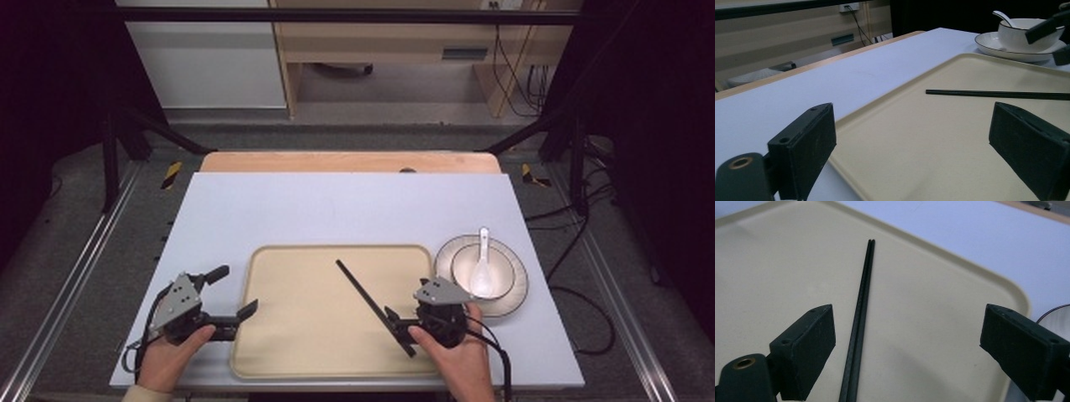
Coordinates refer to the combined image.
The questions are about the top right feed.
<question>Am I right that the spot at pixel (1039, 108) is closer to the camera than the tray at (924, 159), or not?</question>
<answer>no</answer>
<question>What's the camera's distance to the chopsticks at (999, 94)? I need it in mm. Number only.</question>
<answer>277</answer>
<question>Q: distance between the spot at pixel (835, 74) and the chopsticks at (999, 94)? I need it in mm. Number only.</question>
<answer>308</answer>
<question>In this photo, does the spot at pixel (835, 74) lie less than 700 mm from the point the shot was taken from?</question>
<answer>yes</answer>
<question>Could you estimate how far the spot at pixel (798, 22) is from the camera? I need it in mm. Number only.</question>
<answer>1251</answer>
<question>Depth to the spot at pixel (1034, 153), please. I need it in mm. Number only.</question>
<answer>67</answer>
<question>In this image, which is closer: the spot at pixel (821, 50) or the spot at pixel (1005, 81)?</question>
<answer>spot at pixel (1005, 81)</answer>
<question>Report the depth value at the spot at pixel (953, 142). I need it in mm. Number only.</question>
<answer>209</answer>
